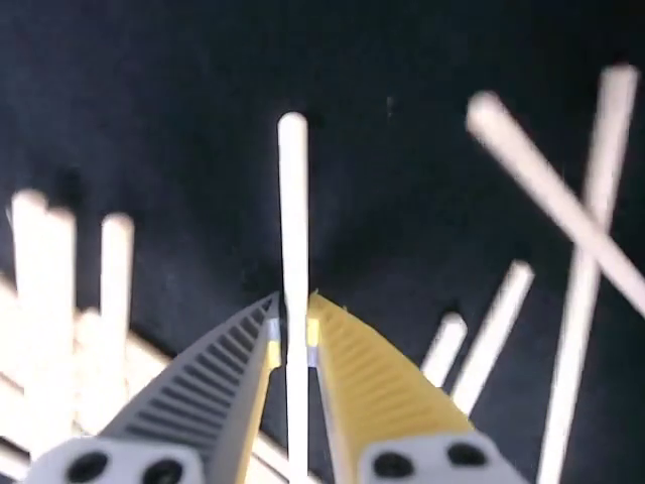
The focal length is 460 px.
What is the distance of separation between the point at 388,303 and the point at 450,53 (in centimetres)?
6.3

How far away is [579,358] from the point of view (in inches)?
5.68

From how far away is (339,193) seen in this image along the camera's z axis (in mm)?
104

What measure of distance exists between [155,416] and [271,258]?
0.143 feet

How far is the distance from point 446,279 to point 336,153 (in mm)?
48

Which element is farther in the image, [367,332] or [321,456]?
[321,456]

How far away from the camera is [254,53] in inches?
3.42

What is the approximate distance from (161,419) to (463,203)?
0.08 metres

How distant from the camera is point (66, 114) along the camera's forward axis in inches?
3.54

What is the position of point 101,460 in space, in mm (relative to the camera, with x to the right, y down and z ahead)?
(-32, 35, 71)

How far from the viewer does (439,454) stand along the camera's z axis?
0.242 ft

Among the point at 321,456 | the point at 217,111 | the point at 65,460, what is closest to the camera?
the point at 65,460

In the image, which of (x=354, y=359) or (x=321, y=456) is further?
(x=321, y=456)

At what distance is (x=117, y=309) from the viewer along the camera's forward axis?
0.11 metres

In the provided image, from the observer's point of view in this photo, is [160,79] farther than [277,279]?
No

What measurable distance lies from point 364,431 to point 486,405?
0.288ft

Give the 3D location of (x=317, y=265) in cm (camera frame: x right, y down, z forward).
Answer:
(0.2, 0.7, 11.4)

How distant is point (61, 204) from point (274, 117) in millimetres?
50

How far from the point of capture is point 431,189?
0.11 metres

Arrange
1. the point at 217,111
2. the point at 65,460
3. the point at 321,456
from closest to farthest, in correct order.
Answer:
the point at 65,460 < the point at 217,111 < the point at 321,456

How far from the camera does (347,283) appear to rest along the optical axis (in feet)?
0.39

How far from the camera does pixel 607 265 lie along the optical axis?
4.80 inches

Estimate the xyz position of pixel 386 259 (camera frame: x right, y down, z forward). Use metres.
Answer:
(0.019, 0.006, 0.115)
